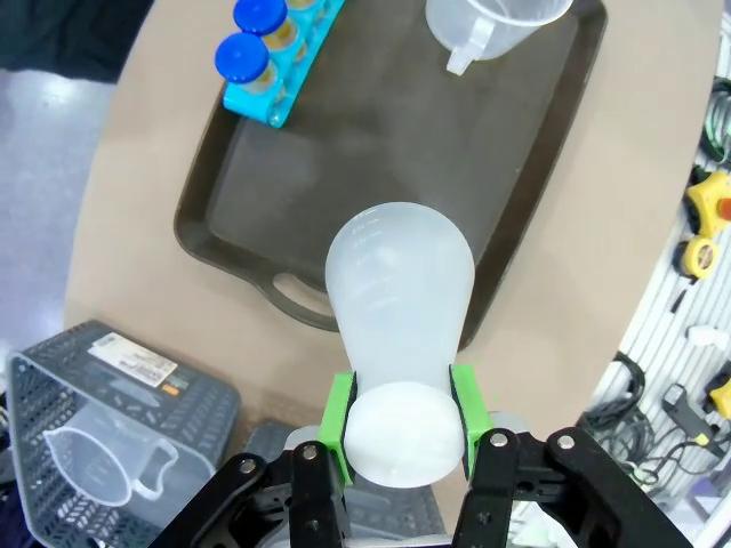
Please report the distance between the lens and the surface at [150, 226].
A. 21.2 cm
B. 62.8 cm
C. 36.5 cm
C.

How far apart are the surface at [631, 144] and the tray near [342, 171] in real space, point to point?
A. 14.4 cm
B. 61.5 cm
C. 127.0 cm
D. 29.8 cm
D.

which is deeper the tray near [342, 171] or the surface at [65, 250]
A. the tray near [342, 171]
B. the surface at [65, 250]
B.

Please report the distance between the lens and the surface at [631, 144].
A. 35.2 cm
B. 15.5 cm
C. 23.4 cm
A.

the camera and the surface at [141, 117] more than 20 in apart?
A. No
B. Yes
A.

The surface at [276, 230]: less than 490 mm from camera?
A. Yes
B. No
A.

